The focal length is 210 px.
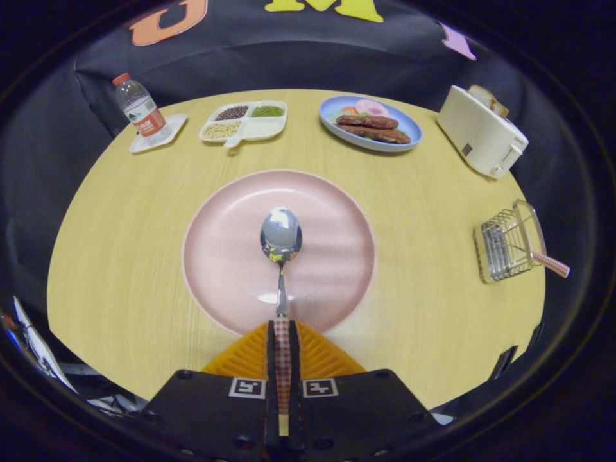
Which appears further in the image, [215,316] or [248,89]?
[248,89]

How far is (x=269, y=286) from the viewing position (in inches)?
8.02

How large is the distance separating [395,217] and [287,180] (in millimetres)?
153

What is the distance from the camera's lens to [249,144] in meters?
0.32

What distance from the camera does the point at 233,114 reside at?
0.34 m

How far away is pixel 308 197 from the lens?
252 millimetres

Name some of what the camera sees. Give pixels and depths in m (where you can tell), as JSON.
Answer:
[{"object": "water bottle", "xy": [140, 110]}, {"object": "round wooden table", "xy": [129, 256], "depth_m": 0.215}, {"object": "checkered handle", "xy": [551, 264]}, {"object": "spoon", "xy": [281, 240], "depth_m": 0.180}, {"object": "pink plate", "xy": [219, 256], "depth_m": 0.214}, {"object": "cream toaster", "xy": [482, 131]}]

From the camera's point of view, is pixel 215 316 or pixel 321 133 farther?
pixel 321 133

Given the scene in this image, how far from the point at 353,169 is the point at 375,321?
0.792 ft

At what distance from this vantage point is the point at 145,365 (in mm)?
142

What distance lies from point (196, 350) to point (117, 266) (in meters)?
0.19

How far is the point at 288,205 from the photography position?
24.8cm

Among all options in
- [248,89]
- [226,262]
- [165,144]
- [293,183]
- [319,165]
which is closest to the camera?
[226,262]

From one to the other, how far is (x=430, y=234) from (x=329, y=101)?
1.156ft

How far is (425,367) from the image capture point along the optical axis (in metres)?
0.16

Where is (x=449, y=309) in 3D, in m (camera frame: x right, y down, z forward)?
(0.183, 0.110, 0.197)

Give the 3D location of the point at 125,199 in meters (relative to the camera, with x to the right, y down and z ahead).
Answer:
(-0.326, -0.069, 0.260)

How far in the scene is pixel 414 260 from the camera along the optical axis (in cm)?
23.2
